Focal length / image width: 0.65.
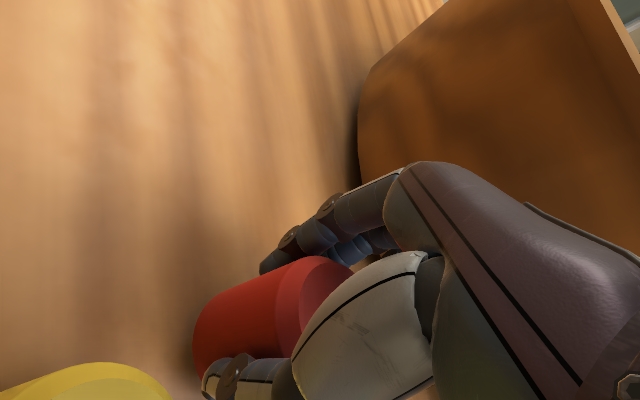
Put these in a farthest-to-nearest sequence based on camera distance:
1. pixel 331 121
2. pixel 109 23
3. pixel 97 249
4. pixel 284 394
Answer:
pixel 331 121
pixel 109 23
pixel 97 249
pixel 284 394

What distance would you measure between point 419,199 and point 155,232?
0.117 m

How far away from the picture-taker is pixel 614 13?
16.5 centimetres

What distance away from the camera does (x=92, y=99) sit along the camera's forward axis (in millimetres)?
174

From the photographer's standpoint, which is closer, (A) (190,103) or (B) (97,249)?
(B) (97,249)

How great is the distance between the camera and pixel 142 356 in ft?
0.494

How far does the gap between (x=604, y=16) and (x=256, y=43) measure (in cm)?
18.5

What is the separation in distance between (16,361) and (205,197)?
0.093 metres

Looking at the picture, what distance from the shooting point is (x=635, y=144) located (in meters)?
0.161

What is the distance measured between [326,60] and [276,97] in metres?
0.081

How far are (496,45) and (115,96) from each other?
184 mm

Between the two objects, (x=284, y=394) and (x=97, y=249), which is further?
(x=97, y=249)

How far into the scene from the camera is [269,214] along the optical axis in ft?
0.723

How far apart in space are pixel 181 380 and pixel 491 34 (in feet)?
0.714

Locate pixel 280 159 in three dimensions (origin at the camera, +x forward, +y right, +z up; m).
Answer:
(0.242, -0.023, 0.023)

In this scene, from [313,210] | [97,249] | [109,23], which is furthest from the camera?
[313,210]

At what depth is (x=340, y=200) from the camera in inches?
5.62

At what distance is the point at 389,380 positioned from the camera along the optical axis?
7.6 cm

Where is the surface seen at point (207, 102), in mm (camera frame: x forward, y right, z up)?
(219, -58, 51)

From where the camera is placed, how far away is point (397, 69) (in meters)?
0.282

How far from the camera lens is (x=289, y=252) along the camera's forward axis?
15.6 centimetres

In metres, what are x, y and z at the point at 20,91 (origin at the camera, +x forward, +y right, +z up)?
(0.155, -0.110, 0.040)
